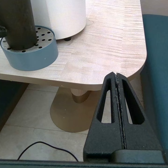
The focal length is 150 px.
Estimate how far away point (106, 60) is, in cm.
36.0
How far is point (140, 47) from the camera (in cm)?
38.8
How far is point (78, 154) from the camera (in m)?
0.839
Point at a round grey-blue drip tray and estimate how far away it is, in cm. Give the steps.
Location: (31, 56)
Edge pixels: (7, 59), (55, 40)
Size in pixels = sqrt((55 - 7)^2 + (59 - 40)^2) = 52 px
Real size: about 11.1 cm
Distance from the camera = focal length * real size / size in pixels = 150 * 11.1 / 52 = 32.0 cm
